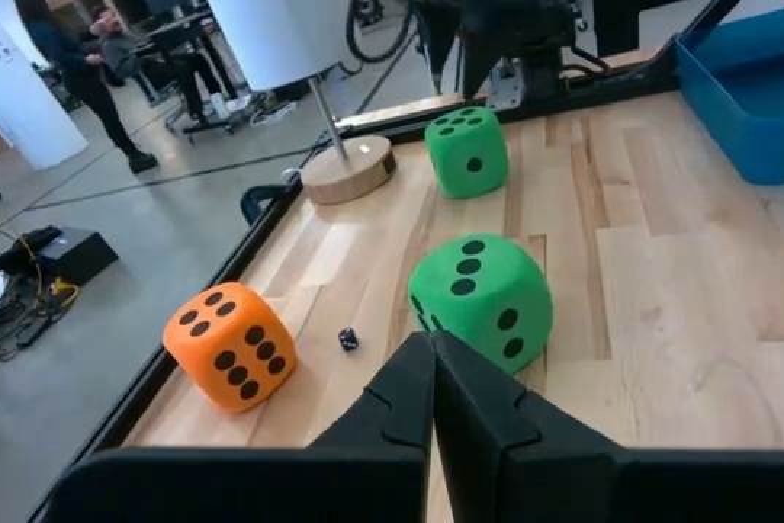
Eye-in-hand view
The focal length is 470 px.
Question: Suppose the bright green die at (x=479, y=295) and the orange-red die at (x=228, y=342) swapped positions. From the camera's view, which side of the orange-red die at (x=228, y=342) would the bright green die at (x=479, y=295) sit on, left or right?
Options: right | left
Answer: left

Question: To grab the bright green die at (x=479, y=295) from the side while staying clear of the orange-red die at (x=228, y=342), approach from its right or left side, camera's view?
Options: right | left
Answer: right

